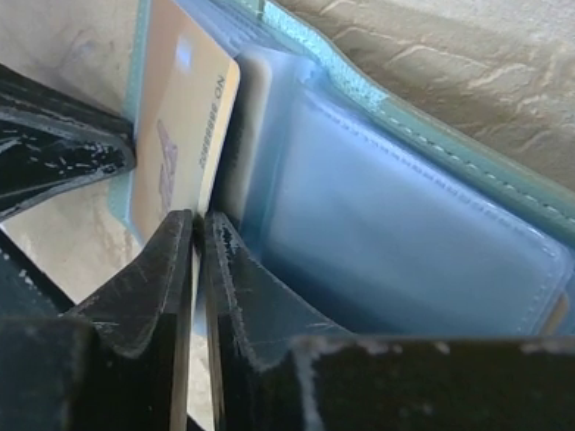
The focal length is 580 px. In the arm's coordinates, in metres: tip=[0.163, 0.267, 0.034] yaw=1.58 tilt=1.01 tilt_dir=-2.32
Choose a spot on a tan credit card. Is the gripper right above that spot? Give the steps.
Tan credit card: pixel (188, 74)
Going straight down, the gripper lands at: (198, 225)
Offset right in the image ≈ -0.010 m
Offset up in the image ≈ 0.037 m
Image right, in the arm's axes = (cos(yaw), sin(yaw)) = (cos(1.58), sin(1.58)) = (-0.009, 1.000)
Image up, in the arm's axes = (-sin(yaw), cos(yaw)) = (-1.000, -0.009)
Move = offset right × image right + offset up × image up = -0.010 × (-0.009, 1.000) + 0.037 × (-1.000, -0.009) = (-0.037, -0.010) m
Target = tip + move = (0.163, 0.267) + (-0.037, -0.010) = (0.126, 0.257) m
Distance to move = √((-0.037)² + (-0.010)²) = 0.038 m
Lined up (within 0.02 m)? 0.038 ≥ 0.02, so no
